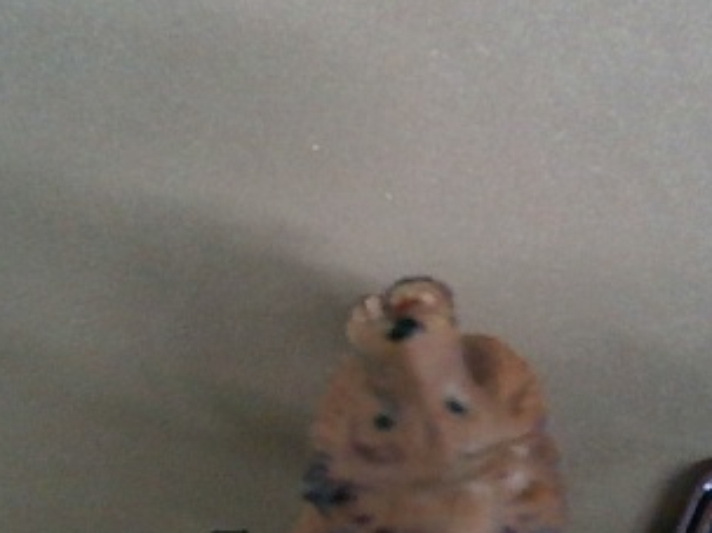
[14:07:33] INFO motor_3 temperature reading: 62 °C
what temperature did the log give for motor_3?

the log gave 62 °C for motor_3.

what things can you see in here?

a brownish animal figurine, a plain greyish surface, part of a dark shiny object

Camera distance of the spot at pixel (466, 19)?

about 15.3 cm

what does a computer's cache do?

it keeps recently or often used data close by so it can be reached faster.

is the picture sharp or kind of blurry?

pretty blurry and grainy

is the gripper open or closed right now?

can't tell, since the gripper's jaws aren't clearly visible in this photo.

